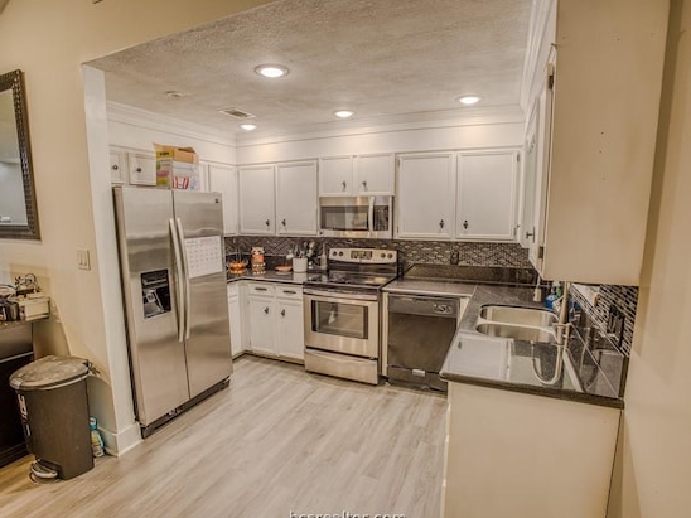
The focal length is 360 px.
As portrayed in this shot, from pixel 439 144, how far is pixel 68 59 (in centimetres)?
269

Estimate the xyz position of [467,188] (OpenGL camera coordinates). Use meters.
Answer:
(1.06, 0.62, -3.15)

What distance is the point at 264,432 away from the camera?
2.55 m

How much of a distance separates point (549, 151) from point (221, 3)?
4.88 ft

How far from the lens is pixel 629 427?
3.99ft

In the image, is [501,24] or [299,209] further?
[299,209]

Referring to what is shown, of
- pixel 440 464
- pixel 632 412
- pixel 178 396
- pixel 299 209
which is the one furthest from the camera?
pixel 299 209

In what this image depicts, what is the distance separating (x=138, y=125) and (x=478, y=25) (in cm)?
285

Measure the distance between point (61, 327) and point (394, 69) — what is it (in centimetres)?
276

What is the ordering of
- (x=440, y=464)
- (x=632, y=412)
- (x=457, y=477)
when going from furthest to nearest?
(x=440, y=464) > (x=457, y=477) > (x=632, y=412)

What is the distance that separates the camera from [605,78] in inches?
42.8

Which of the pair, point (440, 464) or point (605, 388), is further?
point (440, 464)

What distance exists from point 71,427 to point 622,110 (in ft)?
9.86

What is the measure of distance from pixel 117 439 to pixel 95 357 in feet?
1.80

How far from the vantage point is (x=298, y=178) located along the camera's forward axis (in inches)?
150

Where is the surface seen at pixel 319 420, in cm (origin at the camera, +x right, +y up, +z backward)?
(-19, -122, -272)

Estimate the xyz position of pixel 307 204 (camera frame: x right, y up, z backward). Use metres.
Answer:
(-0.40, 0.57, -3.80)

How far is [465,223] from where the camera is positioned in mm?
3175

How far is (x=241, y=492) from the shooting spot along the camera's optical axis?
6.60ft

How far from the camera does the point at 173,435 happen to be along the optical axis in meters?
2.53

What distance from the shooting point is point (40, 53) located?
7.24 ft

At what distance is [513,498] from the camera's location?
1.46 m
